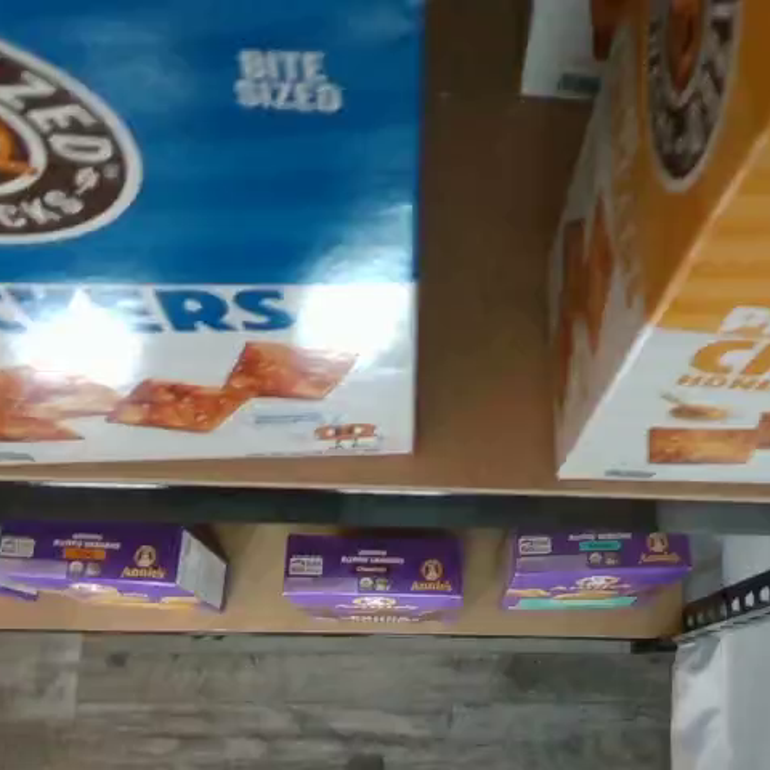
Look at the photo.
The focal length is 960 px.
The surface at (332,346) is 101 mm above the shelf.
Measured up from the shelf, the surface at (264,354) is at 97 mm.
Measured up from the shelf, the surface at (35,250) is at 146 mm.
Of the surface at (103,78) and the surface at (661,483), the surface at (661,483) is lower.
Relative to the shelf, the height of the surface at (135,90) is 190 mm.
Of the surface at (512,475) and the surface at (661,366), the surface at (661,366) is higher.
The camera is 305 mm above the shelf.
